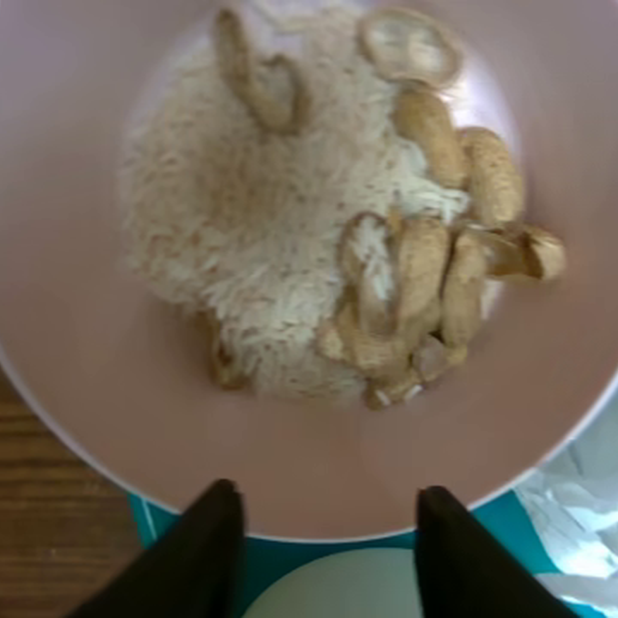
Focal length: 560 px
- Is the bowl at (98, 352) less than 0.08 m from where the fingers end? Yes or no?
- yes
